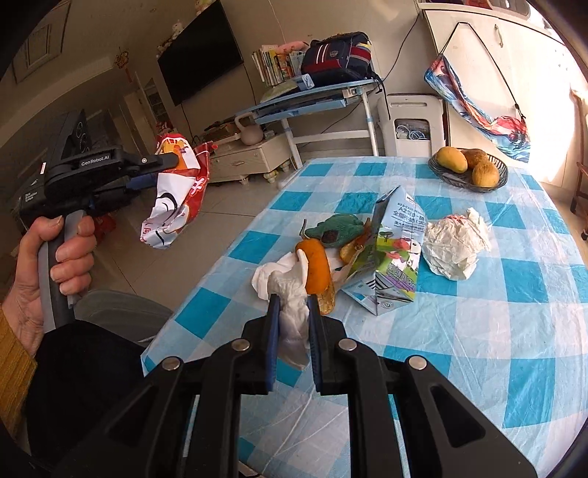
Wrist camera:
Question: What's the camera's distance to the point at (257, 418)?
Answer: The z-distance from the camera to the point at (257, 418) is 13.2cm.

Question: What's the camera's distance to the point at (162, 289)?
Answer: The z-distance from the camera to the point at (162, 289) is 104.5cm.

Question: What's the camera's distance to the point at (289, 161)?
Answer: The z-distance from the camera to the point at (289, 161) is 168.9cm.

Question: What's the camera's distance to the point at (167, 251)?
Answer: The z-distance from the camera to the point at (167, 251) is 134.9cm.

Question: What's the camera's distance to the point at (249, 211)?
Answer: The z-distance from the camera to the point at (249, 211) is 137.7cm.

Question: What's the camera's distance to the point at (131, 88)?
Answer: The z-distance from the camera to the point at (131, 88) is 234.7cm.

